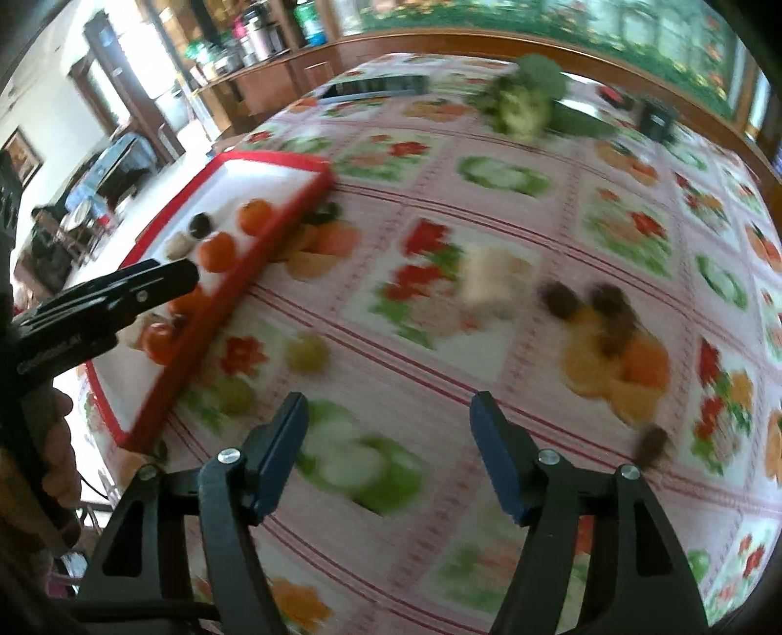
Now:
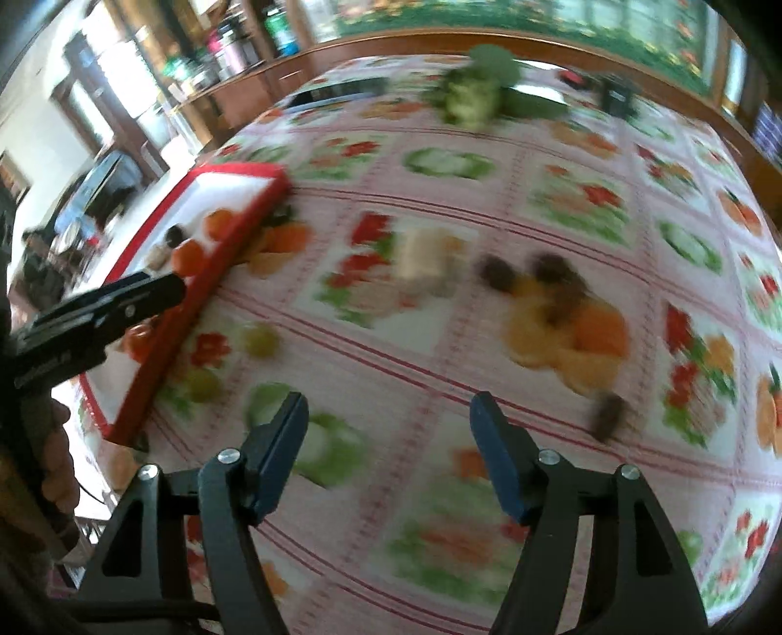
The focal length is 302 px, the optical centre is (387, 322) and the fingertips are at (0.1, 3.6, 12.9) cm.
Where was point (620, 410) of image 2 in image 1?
[660, 441]
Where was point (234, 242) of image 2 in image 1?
[273, 237]
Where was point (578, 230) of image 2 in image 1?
[628, 259]
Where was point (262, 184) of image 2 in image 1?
[303, 177]
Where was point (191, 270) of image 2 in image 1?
[221, 265]
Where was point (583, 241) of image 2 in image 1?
[633, 271]
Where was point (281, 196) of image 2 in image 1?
[324, 191]
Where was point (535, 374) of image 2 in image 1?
[589, 404]
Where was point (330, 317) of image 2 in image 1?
[385, 332]
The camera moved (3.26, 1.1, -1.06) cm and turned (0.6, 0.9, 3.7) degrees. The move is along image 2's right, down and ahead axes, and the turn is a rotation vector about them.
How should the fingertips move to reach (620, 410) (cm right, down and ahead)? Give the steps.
Match in image 1: (660, 441)
Lens distortion: too large to triangulate
Depth ~ 12.5 cm
Right of the camera ~ 12.9 cm
Down from the camera ~ 4.9 cm
From the fingertips = (right, down, depth) - fingertips = (12.9, 4.9, 12.5) - (0.1, 3.6, 12.9) = (12.8, 1.3, -0.4) cm
Would the fingertips close on that exact spot? no
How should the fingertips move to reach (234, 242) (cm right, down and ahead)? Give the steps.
Match in image 1: (273, 237)
Lens distortion: too large to triangulate
Depth ~ 21.8 cm
Right of the camera ~ -12.5 cm
Down from the camera ~ -6.6 cm
From the fingertips = (right, down, depth) - fingertips = (-12.5, -6.6, 21.8) - (0.1, 3.6, 12.9) = (-12.6, -10.2, 8.9) cm
Would the fingertips close on that exact spot? no
